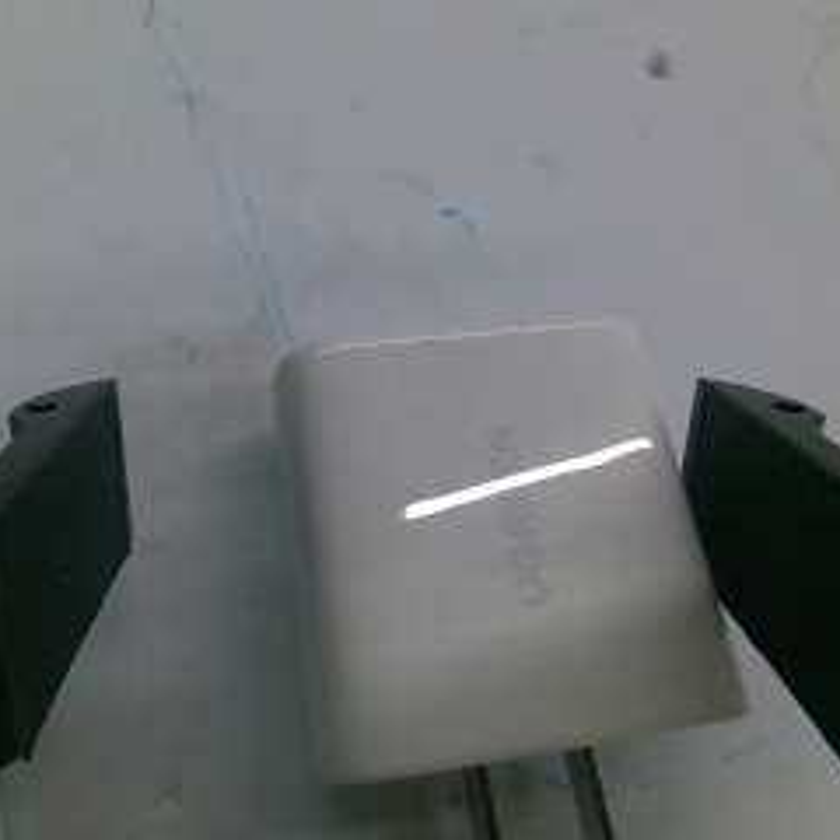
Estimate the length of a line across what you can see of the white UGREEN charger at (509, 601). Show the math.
True size ≈ 4.7 cm
Edges: (469, 335), (533, 754)
Size in pixels = √((533 − 469)² + (754 − 335)²) = 424 px
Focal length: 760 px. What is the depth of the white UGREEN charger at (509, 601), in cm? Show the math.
Distance from the camera = focal length × true size ÷ size in pixels = 760 × 4.7 ÷ 424 = 8.4 cm
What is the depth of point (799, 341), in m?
0.127
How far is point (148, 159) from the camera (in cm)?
12.9
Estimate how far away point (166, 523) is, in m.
0.107
